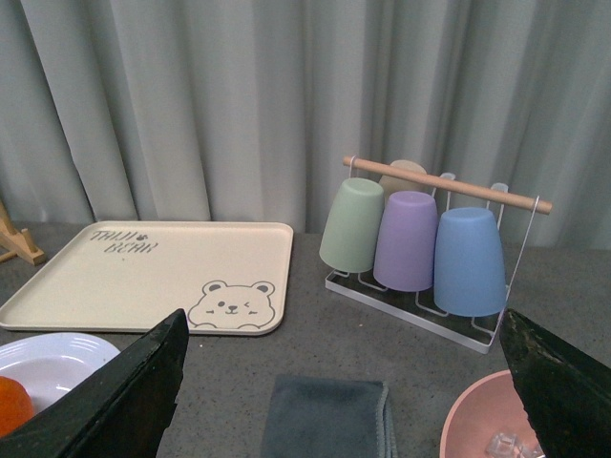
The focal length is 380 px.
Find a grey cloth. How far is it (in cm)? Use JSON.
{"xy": [319, 417], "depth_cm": 36.5}
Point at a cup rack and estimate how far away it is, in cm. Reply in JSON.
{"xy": [416, 309], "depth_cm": 49.2}
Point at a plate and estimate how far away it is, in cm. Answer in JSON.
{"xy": [50, 363], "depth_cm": 42.3}
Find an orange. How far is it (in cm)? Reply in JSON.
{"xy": [15, 401], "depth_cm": 35.3}
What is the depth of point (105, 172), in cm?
65.9
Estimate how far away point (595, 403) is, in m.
0.071
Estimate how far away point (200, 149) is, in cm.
65.6
